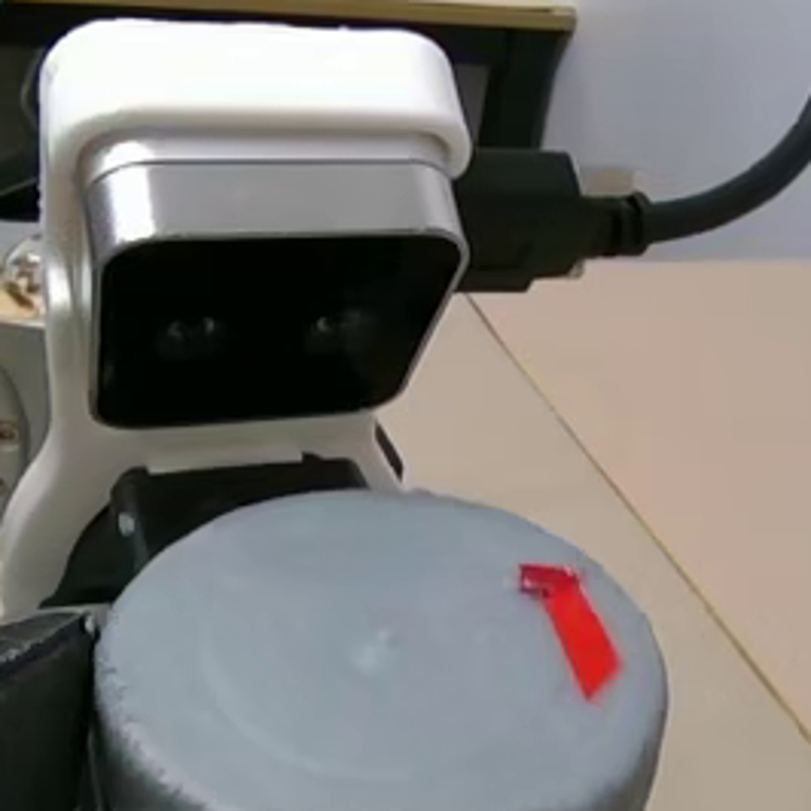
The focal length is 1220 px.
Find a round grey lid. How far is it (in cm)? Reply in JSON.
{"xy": [358, 739], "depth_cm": 8.9}
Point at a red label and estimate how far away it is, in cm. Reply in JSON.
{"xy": [580, 632], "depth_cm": 10.1}
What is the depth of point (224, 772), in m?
0.09
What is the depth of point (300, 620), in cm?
10.0
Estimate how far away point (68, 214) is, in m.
0.13
